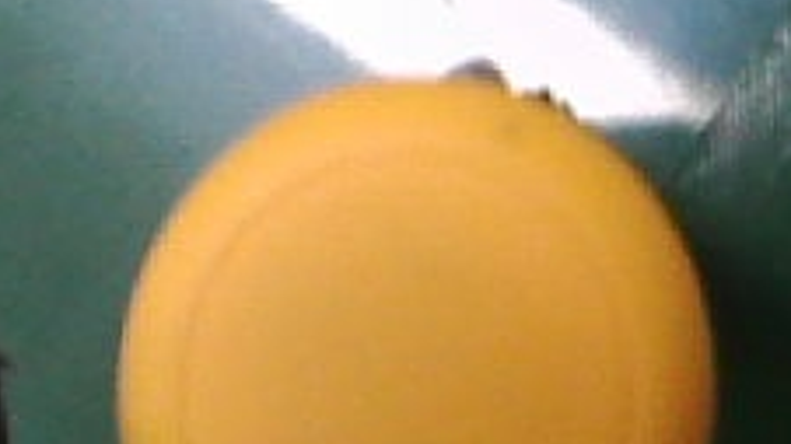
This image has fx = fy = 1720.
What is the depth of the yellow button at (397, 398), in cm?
11.0
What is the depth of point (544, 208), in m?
0.110
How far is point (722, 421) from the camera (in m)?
0.178
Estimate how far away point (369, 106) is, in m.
0.114
